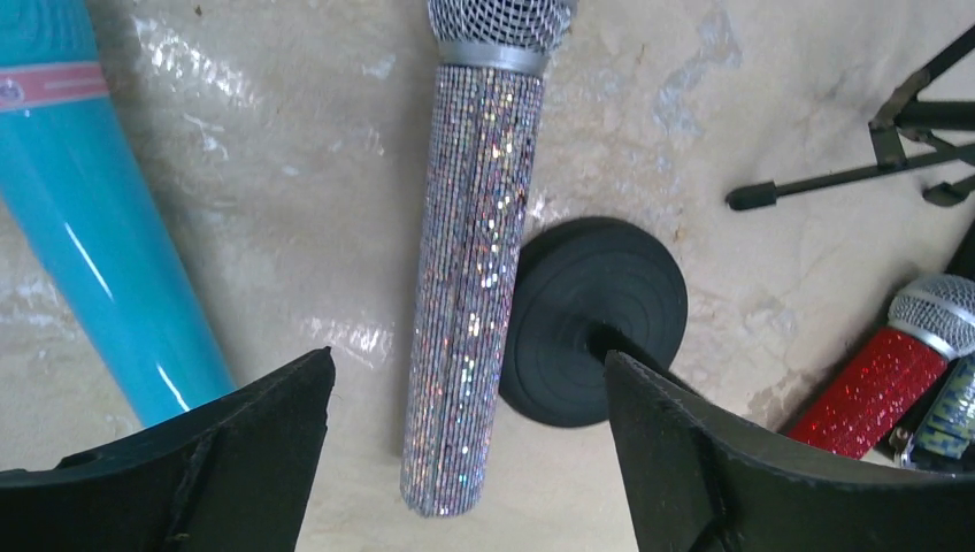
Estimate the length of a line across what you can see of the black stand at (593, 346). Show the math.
True size ≈ 10.9 cm
Edge pixels: (580, 427), (614, 218)
Apparent size = √((614 − 580)² + (427 − 218)²) = 212 px
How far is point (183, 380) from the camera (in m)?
0.167
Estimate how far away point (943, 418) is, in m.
0.331
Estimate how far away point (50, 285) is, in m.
0.171
